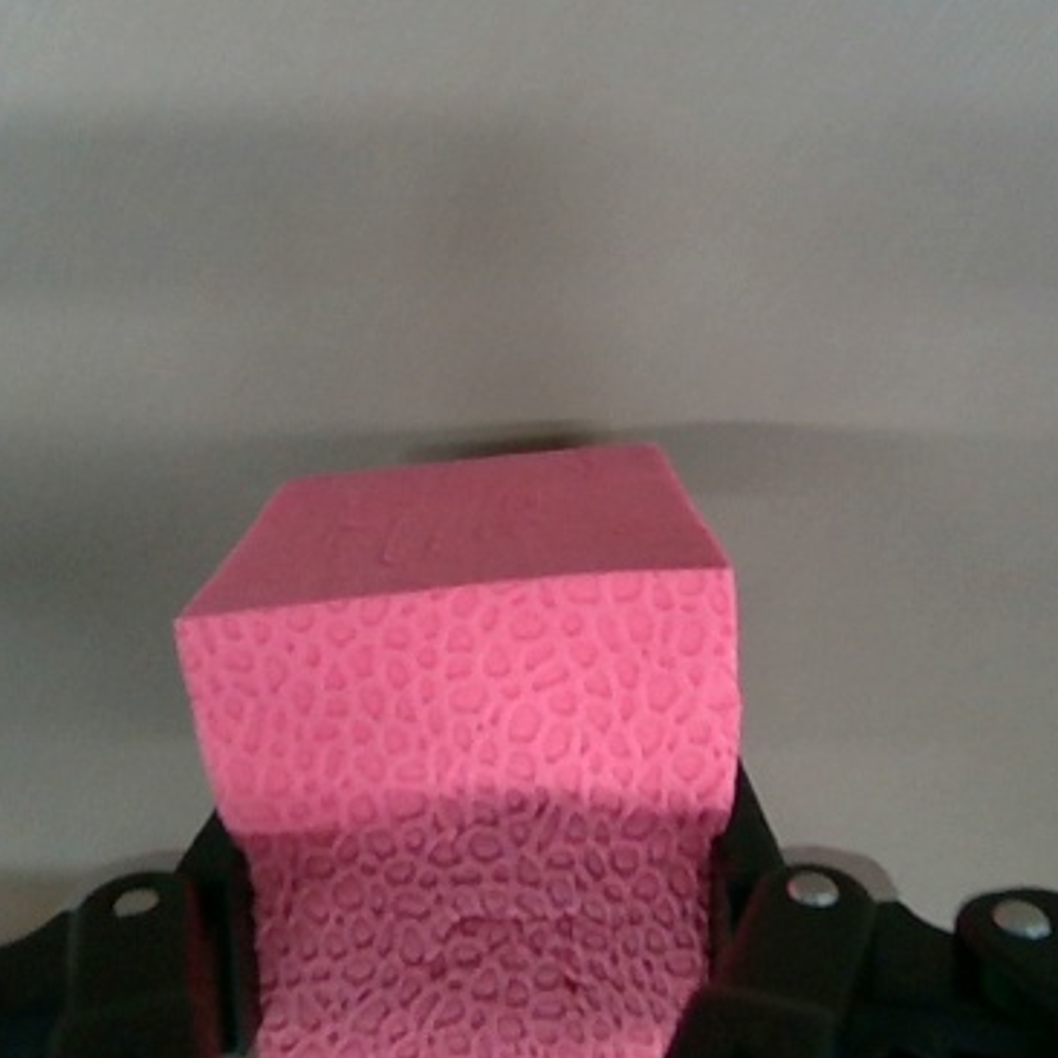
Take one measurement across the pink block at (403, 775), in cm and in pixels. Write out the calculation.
Actual span ≈ 5.7 cm
Endpoints: (215, 793), (736, 744)
Span in the image = sqrt((736 - 215)^2 + (793 - 744)^2) = 523 px
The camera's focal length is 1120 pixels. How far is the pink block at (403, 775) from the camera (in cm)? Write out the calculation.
Distance = focal length * actual span / span in the image = 1120 * 5.7 / 523 = 12.2 cm
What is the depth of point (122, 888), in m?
0.115
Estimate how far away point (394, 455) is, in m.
0.204
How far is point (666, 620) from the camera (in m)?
0.119
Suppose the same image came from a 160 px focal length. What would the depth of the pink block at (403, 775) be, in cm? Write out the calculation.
Distance = focal length * actual span / span in the image = 160 * 5.7 / 523 = 1.7 cm
